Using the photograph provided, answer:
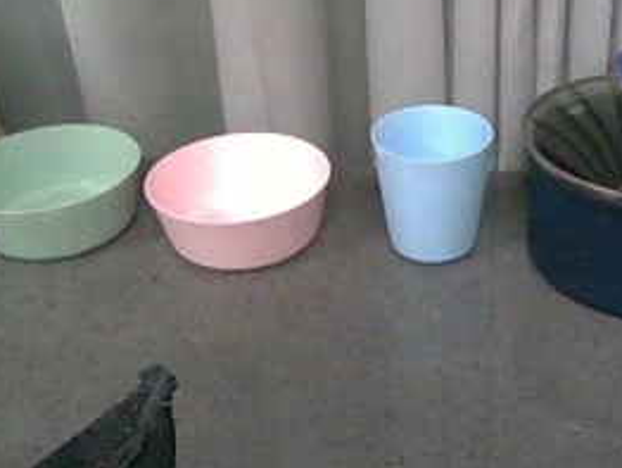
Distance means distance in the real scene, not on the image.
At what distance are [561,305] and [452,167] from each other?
10.4cm

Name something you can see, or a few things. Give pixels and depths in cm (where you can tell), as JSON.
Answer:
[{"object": "light blue cup", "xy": [433, 179], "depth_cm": 55.5}, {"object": "green bowl", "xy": [48, 191]}, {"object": "small pink bowl", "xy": [238, 200], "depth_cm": 66.9}]

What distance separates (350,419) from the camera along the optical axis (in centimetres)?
48.7

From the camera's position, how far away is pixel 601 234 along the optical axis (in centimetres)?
50.9

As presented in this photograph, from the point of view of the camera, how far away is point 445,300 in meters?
0.563

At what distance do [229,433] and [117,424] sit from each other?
40.3cm

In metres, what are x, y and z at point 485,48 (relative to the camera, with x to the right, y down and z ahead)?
(0.117, -0.124, 0.622)

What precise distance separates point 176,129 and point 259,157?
0.116 meters

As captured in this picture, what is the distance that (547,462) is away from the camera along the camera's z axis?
17.69 inches

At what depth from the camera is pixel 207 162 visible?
0.670m

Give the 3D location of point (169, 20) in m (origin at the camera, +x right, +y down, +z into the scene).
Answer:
(-0.101, -0.157, 0.714)

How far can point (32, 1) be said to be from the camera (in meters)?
0.731

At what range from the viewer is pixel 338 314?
56.0cm

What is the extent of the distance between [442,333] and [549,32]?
22.1 centimetres

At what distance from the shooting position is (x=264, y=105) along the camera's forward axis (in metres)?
0.685
